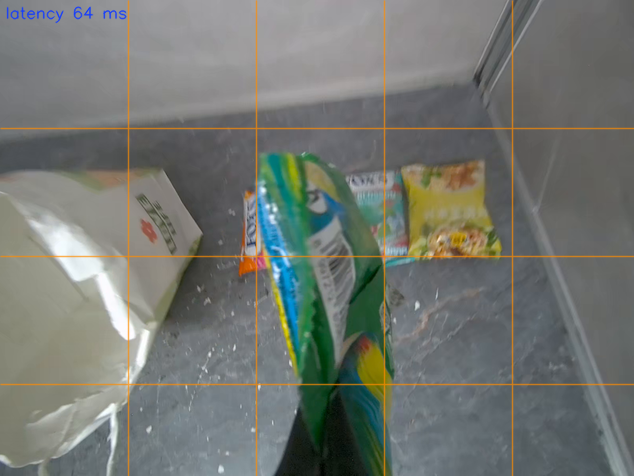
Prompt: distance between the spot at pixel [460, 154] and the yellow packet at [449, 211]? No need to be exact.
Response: I get 0.14 meters.

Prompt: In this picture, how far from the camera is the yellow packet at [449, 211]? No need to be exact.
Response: It's about 0.37 meters away.

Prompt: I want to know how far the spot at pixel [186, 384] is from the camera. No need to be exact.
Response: 0.38 meters, roughly.

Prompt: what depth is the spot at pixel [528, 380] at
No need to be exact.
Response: Close to 0.33 meters.

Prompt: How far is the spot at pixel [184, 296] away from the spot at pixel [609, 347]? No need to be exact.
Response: Approximately 0.61 meters.

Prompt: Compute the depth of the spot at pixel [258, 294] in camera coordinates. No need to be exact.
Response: 0.41 meters or so.

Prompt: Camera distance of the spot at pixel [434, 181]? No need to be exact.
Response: About 0.39 meters.

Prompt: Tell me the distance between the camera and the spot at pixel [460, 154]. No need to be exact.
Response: The spot at pixel [460, 154] sits about 0.46 meters away.

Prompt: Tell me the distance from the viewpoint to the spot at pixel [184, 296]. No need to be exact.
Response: It's roughly 0.42 meters from the lens.

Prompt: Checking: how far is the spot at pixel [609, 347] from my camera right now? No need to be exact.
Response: It's about 0.35 meters away.

